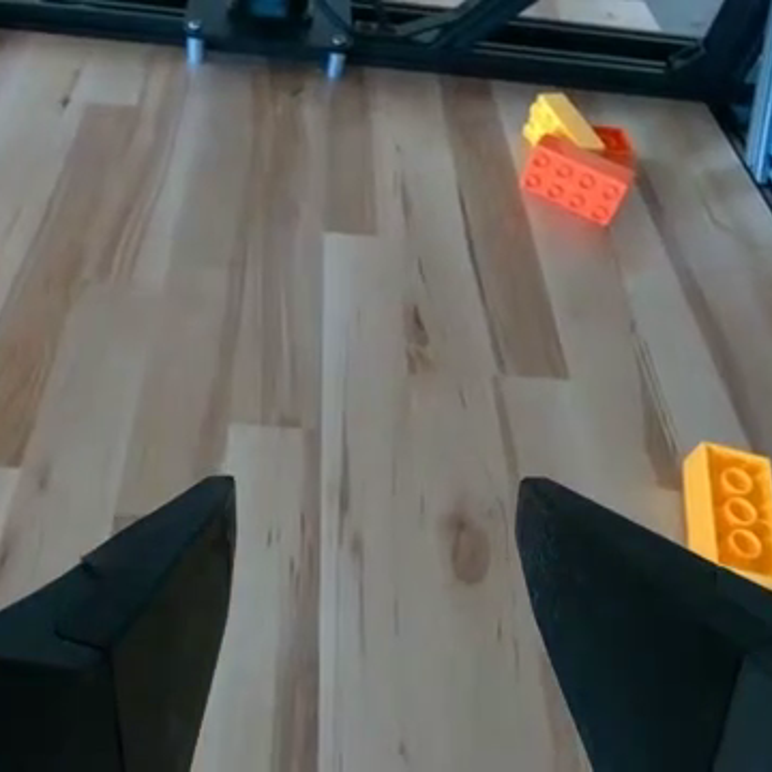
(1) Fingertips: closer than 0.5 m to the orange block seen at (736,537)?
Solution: yes
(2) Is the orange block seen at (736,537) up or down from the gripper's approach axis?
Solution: down
